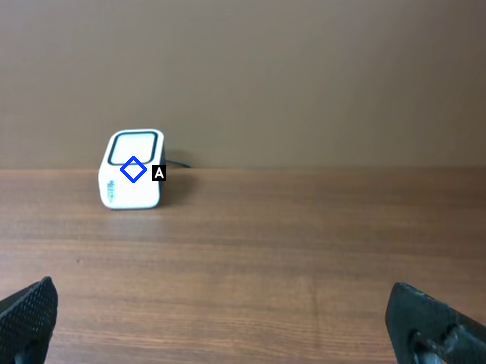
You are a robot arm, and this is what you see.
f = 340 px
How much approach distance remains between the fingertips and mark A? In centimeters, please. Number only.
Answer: 39.0
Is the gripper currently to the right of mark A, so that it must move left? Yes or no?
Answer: yes
